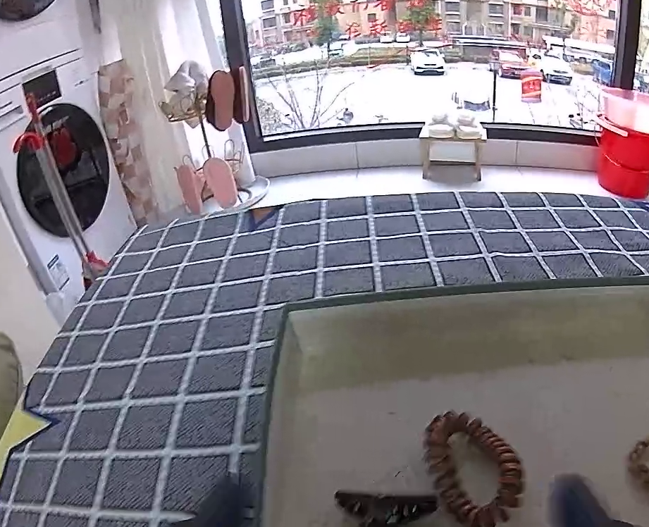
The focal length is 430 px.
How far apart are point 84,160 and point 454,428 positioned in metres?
1.722

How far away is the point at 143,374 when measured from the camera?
273 mm

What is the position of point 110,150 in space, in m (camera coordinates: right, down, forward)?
(-0.900, -0.511, 1.638)

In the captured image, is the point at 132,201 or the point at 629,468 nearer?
the point at 629,468

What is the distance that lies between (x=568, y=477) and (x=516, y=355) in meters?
0.082

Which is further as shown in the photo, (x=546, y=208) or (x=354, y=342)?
(x=546, y=208)

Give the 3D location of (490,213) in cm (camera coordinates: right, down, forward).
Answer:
(14.8, -5.0, 37.7)

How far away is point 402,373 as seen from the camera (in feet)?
0.760

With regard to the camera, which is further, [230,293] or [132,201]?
[132,201]

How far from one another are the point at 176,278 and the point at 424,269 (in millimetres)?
211

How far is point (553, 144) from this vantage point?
69.88 inches

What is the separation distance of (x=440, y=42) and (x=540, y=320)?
1.843 meters

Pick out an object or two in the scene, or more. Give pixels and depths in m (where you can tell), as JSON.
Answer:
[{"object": "cream tray", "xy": [487, 330], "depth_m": 0.240}, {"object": "dark hair clip", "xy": [387, 517], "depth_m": 0.148}, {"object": "checked cloth", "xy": [171, 387], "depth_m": 0.259}, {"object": "brown coiled hair tie", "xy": [473, 468]}]

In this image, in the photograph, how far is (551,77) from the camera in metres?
1.684

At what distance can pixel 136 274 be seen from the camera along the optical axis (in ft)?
1.280

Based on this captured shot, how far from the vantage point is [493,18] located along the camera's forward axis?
1.603 metres

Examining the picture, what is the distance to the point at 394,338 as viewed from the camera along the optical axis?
247 millimetres

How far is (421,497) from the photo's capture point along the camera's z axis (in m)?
0.154
